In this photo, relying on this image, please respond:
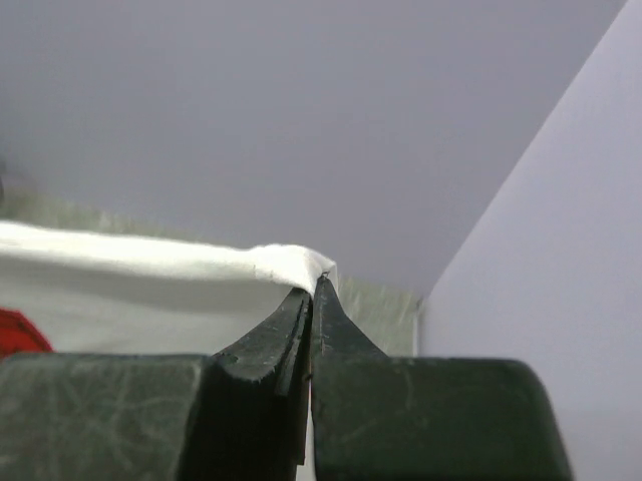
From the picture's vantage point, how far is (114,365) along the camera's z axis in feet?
0.111

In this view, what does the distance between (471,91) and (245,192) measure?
1.406ft

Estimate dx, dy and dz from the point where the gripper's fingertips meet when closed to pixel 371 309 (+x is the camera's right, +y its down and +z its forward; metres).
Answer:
(0.093, 0.127, 0.661)

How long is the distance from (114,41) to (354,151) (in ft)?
1.299

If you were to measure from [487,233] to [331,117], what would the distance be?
319mm

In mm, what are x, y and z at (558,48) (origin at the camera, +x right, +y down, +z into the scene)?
(291, -241, 494)

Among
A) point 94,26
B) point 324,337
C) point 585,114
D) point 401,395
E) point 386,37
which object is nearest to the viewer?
point 401,395

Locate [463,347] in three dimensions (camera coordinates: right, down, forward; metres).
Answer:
(0.215, 0.174, 0.626)

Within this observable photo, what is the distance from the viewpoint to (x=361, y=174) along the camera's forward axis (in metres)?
0.679

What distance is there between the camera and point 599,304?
0.372 m

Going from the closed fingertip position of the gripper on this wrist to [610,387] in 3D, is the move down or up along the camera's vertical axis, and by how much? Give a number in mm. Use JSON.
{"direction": "down", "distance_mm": 110}

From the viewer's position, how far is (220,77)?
59.2 centimetres

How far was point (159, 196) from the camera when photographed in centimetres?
79.3

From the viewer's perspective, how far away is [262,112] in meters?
0.624

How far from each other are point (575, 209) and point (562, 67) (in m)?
0.203

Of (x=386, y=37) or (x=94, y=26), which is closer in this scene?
(x=386, y=37)

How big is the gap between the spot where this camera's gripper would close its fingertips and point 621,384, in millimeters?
324

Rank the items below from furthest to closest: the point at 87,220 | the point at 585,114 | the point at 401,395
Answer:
the point at 87,220, the point at 585,114, the point at 401,395

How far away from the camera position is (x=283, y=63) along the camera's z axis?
564 mm

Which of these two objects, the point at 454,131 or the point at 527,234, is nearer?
the point at 527,234

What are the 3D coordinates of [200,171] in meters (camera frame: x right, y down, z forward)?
(-0.239, -0.123, 0.730)

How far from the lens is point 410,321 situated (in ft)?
2.662

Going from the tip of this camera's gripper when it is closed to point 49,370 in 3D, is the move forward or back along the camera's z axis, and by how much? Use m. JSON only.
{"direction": "back", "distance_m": 0.116}

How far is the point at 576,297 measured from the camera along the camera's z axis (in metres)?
0.405

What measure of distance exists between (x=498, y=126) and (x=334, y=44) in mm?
266

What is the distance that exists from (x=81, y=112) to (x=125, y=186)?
162mm
